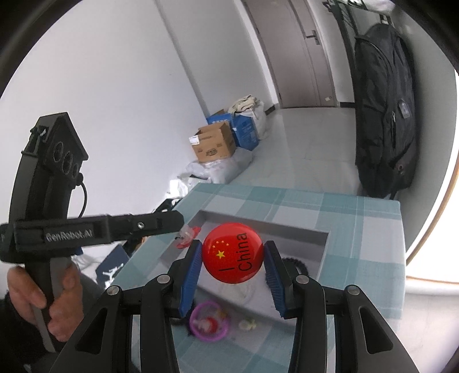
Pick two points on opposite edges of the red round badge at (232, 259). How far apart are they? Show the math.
Physical span ~ 4.3 cm
Endpoints: (232, 222), (232, 284)
Span in the image = 284 - 222 = 62 px
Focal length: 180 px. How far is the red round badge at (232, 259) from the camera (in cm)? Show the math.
Distance = focal length * physical span / span in the image = 180 * 4.3 / 62 = 12.5 cm
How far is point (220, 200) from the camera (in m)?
0.36
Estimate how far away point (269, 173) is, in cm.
114.6
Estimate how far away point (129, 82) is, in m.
0.78
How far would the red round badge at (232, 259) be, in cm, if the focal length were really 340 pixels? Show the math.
Distance = focal length * physical span / span in the image = 340 * 4.3 / 62 = 23.6 cm
